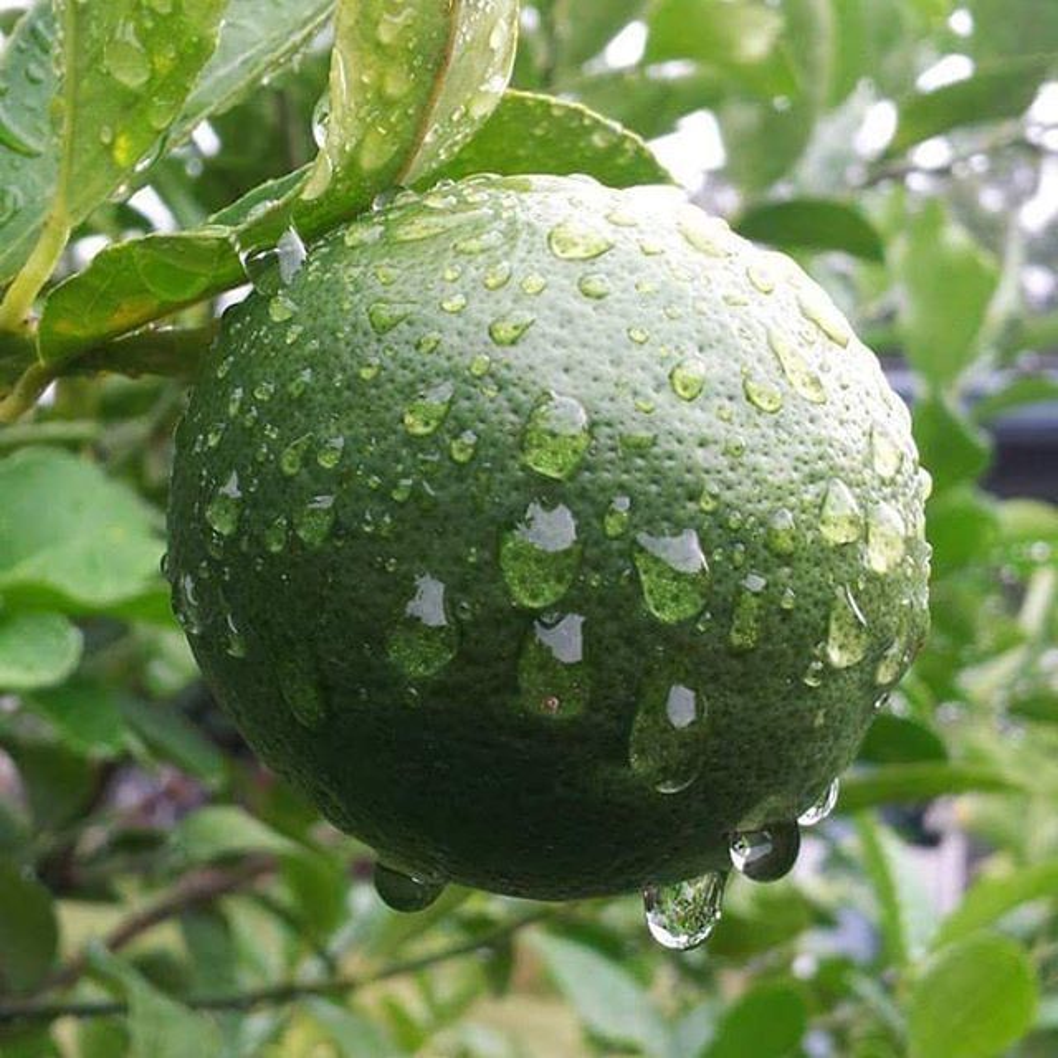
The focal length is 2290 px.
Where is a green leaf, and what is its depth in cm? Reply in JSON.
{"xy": [556, 144], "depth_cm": 18.5}
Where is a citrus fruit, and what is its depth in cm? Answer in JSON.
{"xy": [546, 534], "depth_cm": 15.9}
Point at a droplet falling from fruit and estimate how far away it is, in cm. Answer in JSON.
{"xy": [685, 911], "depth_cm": 18.7}
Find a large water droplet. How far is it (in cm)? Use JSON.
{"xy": [668, 736], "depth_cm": 16.2}
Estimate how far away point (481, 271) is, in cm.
16.5
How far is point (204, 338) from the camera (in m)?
0.18
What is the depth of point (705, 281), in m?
0.17
